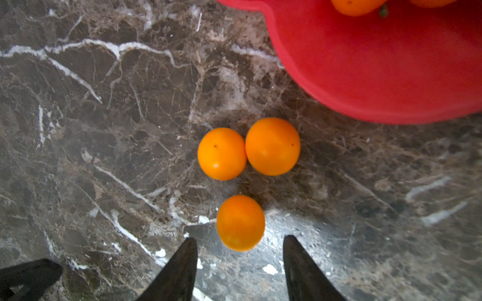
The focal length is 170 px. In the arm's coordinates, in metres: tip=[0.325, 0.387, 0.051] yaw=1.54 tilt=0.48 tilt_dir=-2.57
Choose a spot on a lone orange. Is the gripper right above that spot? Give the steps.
Lone orange: pixel (240, 223)
Where the gripper would land: (244, 238)
Error right in the picture ≈ -0.002 m
Error up in the picture ≈ 0.009 m
Picture right, in the arm's axes = (cos(yaw), sin(yaw)) = (cos(1.54), sin(1.54)) = (0.031, 1.000)
Picture up, in the arm's axes = (-sin(yaw), cos(yaw)) = (-1.000, 0.031)
Move = error right × picture right + error up × picture up = -0.002 × (0.031, 1.000) + 0.009 × (-1.000, 0.031) = (-0.009, -0.002) m
Target = tip + move = (0.325, 0.387) + (-0.009, -0.002) = (0.316, 0.385) m
Distance to move = √((-0.009)² + (-0.002)²) = 0.009 m
Lined up (within 0.02 m)? 0.009 < 0.02, so yes
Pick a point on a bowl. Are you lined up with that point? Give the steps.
Bowl: pixel (378, 77)
Where the gripper would land: (244, 238)
Error right in the picture ≈ 0.060 m
Error up in the picture ≈ 0.080 m
Picture right, in the arm's axes = (cos(yaw), sin(yaw)) = (cos(1.54), sin(1.54)) = (0.031, 1.000)
Picture up, in the arm's axes = (-sin(yaw), cos(yaw)) = (-1.000, 0.031)
Move = error right × picture right + error up × picture up = 0.060 × (0.031, 1.000) + 0.080 × (-1.000, 0.031) = (-0.078, 0.062) m
Target = tip + move = (0.325, 0.387) + (-0.078, 0.062) = (0.247, 0.449) m
Distance to move = √((-0.078)² + 0.062²) = 0.100 m
Lined up (within 0.02 m)? 0.100 ≥ 0.02, so no
